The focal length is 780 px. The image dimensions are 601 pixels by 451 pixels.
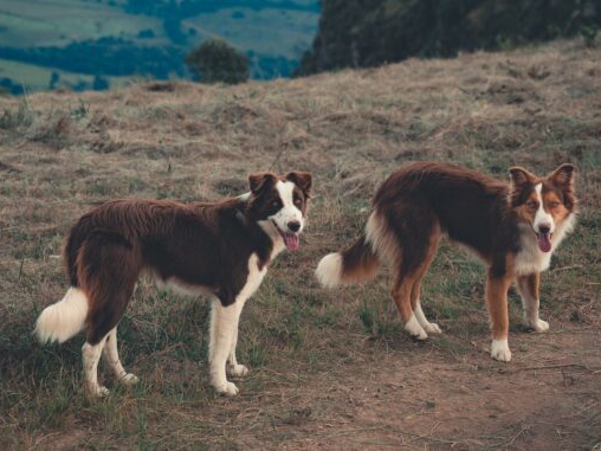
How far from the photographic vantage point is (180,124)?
12.6m

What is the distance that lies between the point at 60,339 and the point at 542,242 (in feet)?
11.3

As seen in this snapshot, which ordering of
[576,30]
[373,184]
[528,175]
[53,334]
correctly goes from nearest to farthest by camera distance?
[53,334] < [528,175] < [373,184] < [576,30]

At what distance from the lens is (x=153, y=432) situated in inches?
189

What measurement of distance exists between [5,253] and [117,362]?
2664mm

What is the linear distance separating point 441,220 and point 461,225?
16cm

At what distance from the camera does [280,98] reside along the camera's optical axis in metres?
14.3

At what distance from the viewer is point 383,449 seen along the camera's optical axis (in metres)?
4.67

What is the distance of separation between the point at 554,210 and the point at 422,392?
5.49 feet

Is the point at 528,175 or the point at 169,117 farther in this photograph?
the point at 169,117

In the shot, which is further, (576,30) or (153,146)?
(576,30)

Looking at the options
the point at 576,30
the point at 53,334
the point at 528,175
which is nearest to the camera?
the point at 53,334

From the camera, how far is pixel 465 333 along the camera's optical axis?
6534 millimetres

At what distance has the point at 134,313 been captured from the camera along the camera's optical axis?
6236 millimetres

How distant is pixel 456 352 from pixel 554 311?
126 centimetres

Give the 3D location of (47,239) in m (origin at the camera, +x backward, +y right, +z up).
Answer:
(-7.89, -2.55, -0.14)

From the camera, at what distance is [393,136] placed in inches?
477

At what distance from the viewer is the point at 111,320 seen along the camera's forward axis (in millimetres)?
5003

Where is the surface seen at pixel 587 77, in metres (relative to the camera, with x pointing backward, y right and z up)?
(-14.60, 5.32, 2.74)

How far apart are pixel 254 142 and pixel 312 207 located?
3.09m

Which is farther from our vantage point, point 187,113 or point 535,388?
point 187,113

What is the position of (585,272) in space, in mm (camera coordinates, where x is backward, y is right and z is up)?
(-7490, 2708, -450)

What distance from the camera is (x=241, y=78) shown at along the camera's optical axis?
1191 inches
